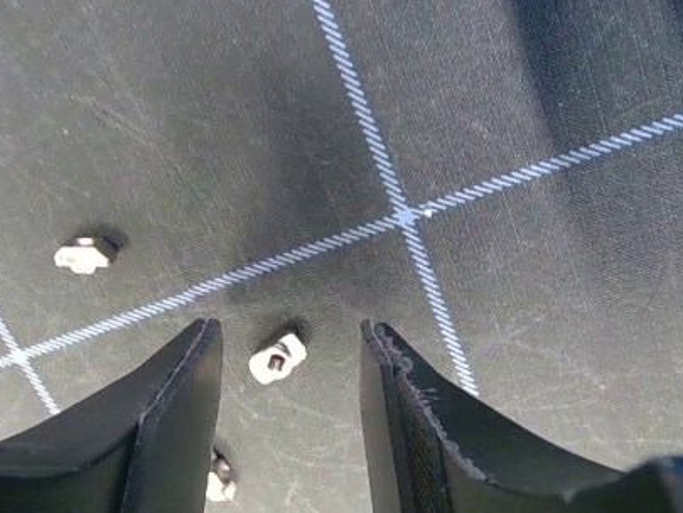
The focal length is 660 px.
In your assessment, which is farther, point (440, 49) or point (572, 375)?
point (572, 375)

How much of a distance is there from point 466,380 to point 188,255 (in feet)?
0.240

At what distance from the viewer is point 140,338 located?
0.540ft

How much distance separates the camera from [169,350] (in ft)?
0.396

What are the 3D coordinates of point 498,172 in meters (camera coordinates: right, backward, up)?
(0.033, -0.141, 0.018)

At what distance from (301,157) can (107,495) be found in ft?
0.306

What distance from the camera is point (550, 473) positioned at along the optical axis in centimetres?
7.0

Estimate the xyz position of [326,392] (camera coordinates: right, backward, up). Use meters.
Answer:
(-0.004, -0.166, -0.034)

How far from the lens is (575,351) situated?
6.14 inches

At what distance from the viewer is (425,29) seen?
0.131 meters

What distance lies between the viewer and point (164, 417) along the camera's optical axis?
0.089 meters

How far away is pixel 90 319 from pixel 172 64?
0.224 ft

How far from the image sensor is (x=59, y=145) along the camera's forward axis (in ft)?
0.481

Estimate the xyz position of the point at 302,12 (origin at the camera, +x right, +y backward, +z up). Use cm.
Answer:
(-0.8, -13.2, 4.9)

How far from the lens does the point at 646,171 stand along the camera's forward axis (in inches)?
5.46

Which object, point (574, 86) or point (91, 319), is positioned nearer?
point (574, 86)

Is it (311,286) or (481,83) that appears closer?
(481,83)

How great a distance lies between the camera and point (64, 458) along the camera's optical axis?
71 millimetres

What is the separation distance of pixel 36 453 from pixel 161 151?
8.7 centimetres

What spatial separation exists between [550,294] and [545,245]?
0.039 ft

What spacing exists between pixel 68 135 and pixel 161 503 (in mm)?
92
